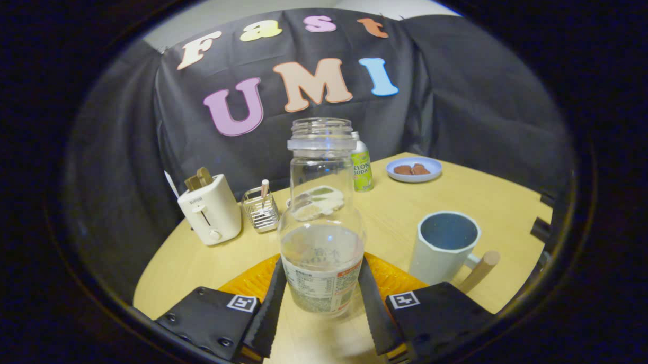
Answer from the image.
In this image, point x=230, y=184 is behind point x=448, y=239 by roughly 589 millimetres.
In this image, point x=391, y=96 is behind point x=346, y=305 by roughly 690 millimetres.
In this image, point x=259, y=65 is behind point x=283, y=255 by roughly 529 millimetres.
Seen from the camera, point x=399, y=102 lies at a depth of 806 millimetres.
